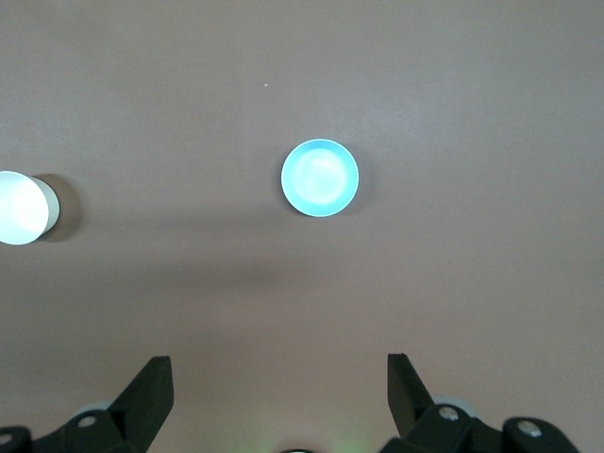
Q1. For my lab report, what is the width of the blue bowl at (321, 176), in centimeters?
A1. It measures about 12.4 cm.

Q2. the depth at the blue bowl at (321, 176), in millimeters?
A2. That's 600 mm.

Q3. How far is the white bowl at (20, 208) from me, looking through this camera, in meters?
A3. The camera is 0.586 m from the white bowl at (20, 208).

